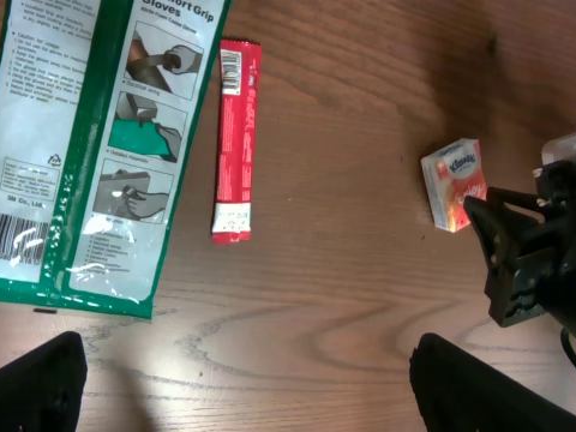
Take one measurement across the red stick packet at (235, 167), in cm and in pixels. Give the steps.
Actual span ≈ 15.6 cm
Edges: (232, 242), (241, 40)
Span in the image = √((241 - 232)² + (242 - 40)²) = 202 px
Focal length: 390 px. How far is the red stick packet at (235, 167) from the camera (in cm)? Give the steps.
Distance from the camera = focal length · actual span / span in the image = 390 · 15.6 / 202 = 30.1 cm
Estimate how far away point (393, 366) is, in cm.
41.3
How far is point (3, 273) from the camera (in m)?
0.27
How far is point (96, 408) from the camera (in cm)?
32.5
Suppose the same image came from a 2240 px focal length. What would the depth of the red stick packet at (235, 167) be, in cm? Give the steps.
Distance from the camera = focal length · actual span / span in the image = 2240 · 15.6 / 202 = 173.0 cm
